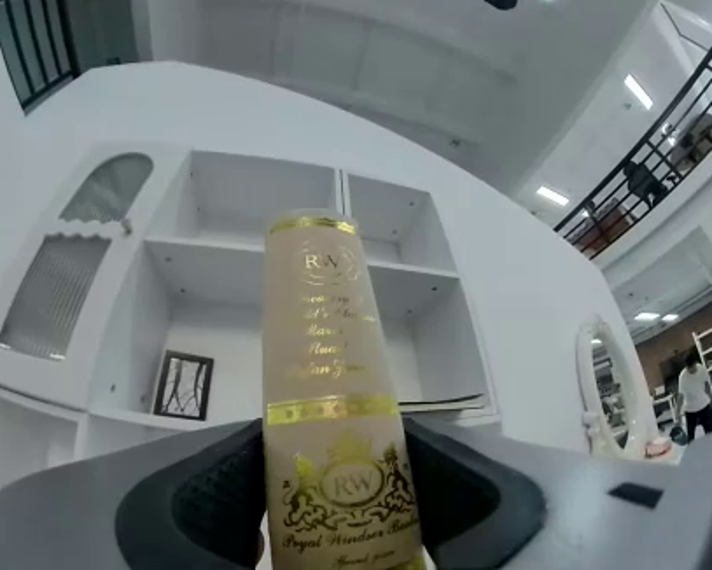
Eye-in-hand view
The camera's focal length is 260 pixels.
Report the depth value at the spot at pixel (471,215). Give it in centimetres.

About 126 cm.

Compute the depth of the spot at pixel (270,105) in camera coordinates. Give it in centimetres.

About 137 cm.

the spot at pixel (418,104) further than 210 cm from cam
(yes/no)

Yes.

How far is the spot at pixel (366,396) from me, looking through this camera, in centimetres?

About 9 cm.

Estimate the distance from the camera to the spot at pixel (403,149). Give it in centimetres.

About 148 cm.

